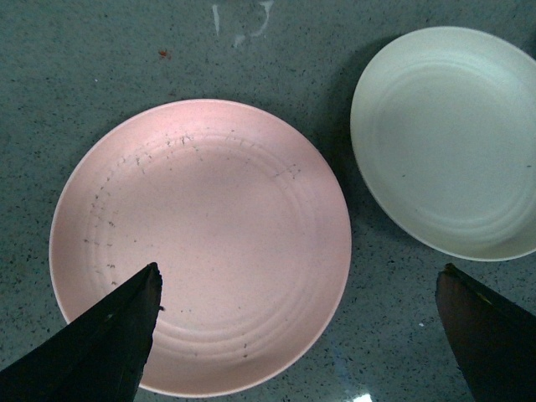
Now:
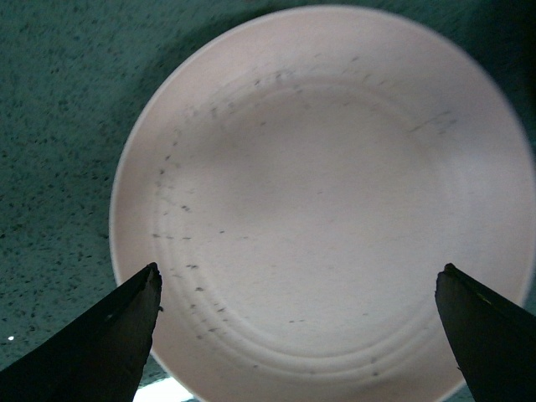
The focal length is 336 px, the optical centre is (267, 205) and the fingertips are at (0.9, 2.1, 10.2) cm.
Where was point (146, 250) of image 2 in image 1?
[77, 250]
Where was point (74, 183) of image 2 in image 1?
[35, 205]
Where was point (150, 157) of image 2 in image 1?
[89, 186]
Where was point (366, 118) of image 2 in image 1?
[241, 168]
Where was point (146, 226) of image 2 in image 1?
[79, 233]
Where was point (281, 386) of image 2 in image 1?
[170, 363]
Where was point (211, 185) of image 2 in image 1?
[131, 208]
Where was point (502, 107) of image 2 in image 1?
[323, 162]
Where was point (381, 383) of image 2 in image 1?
[248, 362]
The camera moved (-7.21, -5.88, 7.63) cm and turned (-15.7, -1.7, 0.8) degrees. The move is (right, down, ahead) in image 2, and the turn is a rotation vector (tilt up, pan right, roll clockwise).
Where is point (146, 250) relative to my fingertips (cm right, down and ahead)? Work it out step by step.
Match in image 1: (77, 250)
Lens distortion: small
Corrected for the turn = (77, 250) rotated by (15.7, 1.7, -0.8) degrees = (90, 160)
Shift in y = 160 - 250 = -90 px
Pixels from centre = 160 - 205 = -45 px
Depth = (focal length * move down - pixels from centre * move ahead) / shift = (336 * (-5.88) - (-45) * 7.63) / (-90) = (-1975.68 - (-343.35)) / (-90) = -1632.33 / (-90) = 18.1 cm
Right of the camera = (x - centre x) * depth / focal length = (146 - 267) * 18.1 / 336 = -6.5 cm
Down from the camera = (y - centre y) * depth / focal length = (250 - 205) * 18.1 / 336 = 2.4 cm
From the fingertips = (right, down, depth) - fingertips = (-6.5, 2.4, 18.1) - (0.9, 2.1, 10.2) = (-7.4, 0.3, 7.9) cm
Between the fingers? no
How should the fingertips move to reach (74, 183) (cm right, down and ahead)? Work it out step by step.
Match in image 1: (35, 205)
Lens distortion: small
Corrected for the turn = (35, 205) rotated by (15.7, 1.7, -0.8) degrees = (41, 115)
Shift in y = 115 - 183 = -68 px
Pixels from centre = 115 - 205 = -90 px
Depth = (focal length * move down - pixels from centre * move ahead) / shift = (336 * (-5.88) - (-90) * 7.63) / (-68) = (-1975.68 - (-686.7)) / (-68) = -1288.98 / (-68) = 19.0 cm
Right of the camera ≈ -11.1 cm
Down from the camera ≈ -1.3 cm
From the fingertips = (right, down, depth) - fingertips = (-11.1, -1.3, 19.0) - (0.9, 2.1, 10.2) = (-12.0, -3.4, 8.8) cm
Between the fingers? no
